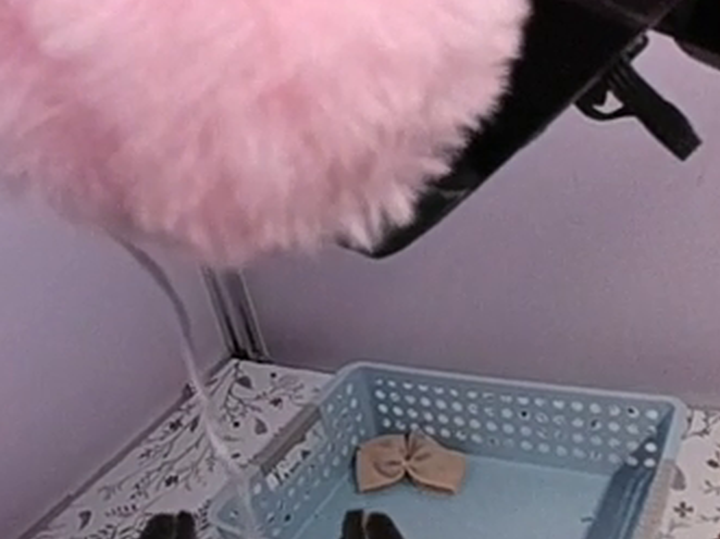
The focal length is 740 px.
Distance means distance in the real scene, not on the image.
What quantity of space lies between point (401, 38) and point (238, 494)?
526 mm

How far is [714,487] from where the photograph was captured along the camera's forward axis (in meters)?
0.520

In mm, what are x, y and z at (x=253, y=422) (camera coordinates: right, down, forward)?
(-106, 158, 743)

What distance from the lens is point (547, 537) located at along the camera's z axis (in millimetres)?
524

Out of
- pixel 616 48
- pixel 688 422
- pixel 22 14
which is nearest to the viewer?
pixel 22 14

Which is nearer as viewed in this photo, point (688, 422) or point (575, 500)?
point (575, 500)

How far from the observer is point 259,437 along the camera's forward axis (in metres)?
0.715

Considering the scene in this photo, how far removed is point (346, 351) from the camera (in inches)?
33.91

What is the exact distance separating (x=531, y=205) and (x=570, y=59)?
0.573 m

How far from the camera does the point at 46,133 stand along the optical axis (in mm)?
48

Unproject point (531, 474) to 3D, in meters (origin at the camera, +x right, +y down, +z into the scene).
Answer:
(0.142, 0.170, 0.588)

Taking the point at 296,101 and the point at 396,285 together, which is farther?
the point at 396,285

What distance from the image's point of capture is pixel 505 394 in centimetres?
58.5

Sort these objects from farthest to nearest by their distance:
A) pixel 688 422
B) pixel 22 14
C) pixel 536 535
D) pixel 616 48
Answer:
pixel 688 422, pixel 536 535, pixel 616 48, pixel 22 14

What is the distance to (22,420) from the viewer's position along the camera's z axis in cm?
65.4

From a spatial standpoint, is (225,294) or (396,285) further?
(225,294)

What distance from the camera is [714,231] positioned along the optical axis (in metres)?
0.588

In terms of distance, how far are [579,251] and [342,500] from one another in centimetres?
30.2

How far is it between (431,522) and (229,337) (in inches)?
16.17

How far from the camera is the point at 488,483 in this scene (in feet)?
1.939

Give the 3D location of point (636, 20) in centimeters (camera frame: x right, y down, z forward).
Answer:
(3.7, -3.2, 9.0)

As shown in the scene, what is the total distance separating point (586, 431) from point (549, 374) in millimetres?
185

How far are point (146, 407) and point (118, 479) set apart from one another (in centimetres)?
11.5
